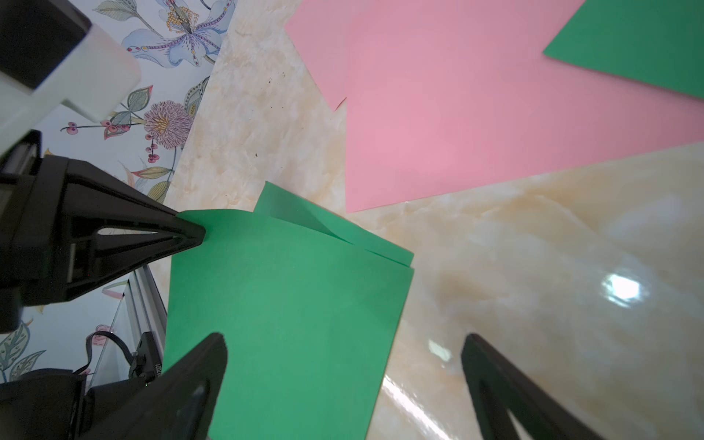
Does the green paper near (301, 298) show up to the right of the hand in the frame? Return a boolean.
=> false
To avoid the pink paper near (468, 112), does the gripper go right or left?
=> left
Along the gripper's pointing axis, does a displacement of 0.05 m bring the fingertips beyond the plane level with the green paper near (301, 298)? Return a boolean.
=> false
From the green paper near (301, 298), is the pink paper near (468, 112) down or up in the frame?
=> up
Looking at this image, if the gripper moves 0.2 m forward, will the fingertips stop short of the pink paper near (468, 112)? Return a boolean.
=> false
